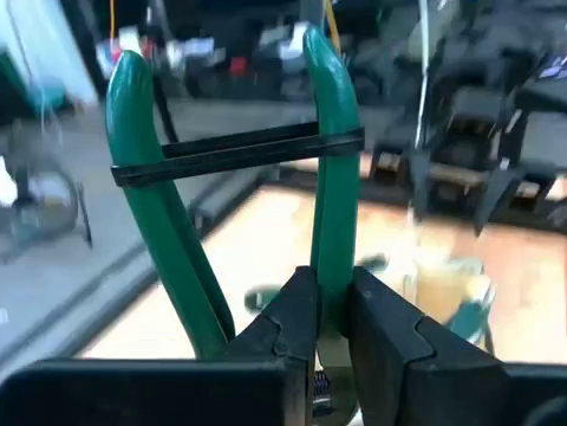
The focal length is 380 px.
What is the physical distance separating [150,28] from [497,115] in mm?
4090

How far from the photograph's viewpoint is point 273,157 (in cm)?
9.3

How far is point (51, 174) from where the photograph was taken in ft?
7.780

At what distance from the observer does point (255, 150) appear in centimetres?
9.3

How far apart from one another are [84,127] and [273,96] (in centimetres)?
199.9

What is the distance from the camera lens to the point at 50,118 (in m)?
3.836

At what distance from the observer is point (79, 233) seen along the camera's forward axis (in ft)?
7.805

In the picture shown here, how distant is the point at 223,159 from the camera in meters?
0.093

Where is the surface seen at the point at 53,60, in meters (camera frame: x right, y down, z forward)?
(-2.166, -1.431, 3.638)

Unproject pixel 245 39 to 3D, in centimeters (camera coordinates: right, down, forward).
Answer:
(-22.1, -100.0, 221.6)

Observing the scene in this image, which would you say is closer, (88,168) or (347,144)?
(347,144)

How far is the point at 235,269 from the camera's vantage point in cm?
58.6

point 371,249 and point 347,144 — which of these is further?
point 371,249

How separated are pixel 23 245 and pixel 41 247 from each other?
0.510 feet

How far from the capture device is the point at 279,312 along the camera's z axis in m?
0.074

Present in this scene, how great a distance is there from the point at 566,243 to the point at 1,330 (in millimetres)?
2176

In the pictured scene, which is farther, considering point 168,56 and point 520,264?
point 168,56

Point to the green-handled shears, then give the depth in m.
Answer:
(337, 225), 0.094 m
